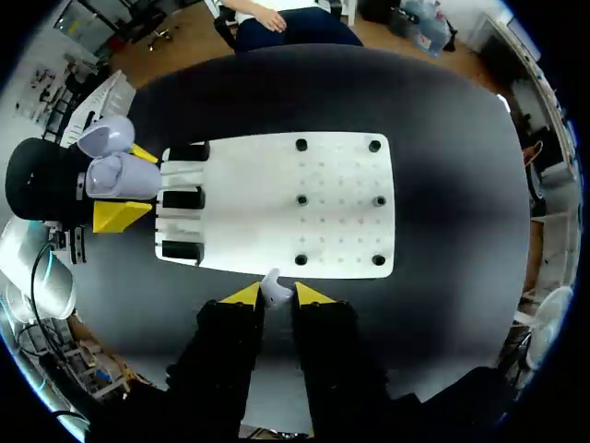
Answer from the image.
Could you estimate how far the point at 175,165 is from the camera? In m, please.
0.230 metres
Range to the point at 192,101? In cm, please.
24.6 centimetres
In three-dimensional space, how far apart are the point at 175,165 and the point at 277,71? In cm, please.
19.6 centimetres
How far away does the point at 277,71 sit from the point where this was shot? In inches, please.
8.9 inches
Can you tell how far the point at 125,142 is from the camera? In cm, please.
6.3 centimetres
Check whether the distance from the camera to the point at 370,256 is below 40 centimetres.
yes
